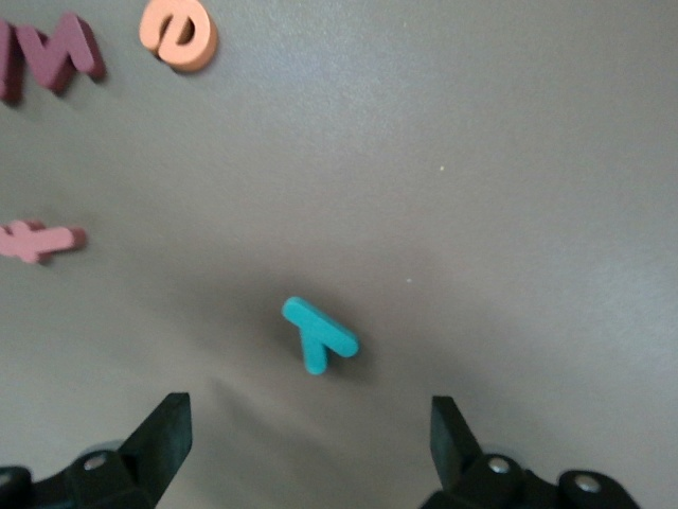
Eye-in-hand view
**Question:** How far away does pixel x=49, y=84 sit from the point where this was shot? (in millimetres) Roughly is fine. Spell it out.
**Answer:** One hundred fifty-five millimetres

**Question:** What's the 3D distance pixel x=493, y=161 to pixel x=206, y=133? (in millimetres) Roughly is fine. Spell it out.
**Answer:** One hundred seventeen millimetres

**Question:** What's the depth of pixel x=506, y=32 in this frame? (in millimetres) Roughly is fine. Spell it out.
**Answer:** One hundred fifty-eight millimetres

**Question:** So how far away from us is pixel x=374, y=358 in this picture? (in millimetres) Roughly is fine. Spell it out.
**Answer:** One hundred seventy-eight millimetres

